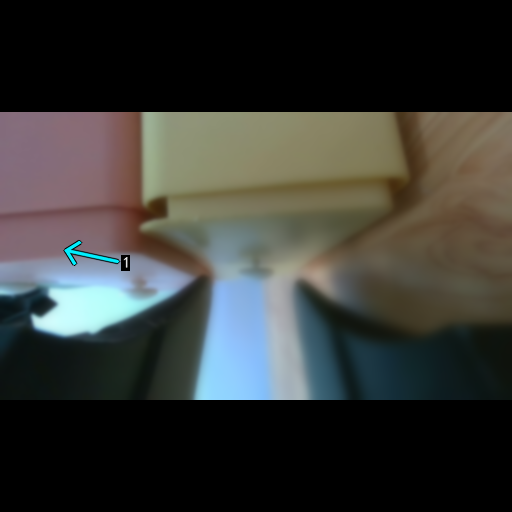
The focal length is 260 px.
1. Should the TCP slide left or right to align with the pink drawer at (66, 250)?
Left
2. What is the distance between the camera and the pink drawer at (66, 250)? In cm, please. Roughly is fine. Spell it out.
Seven centimetres
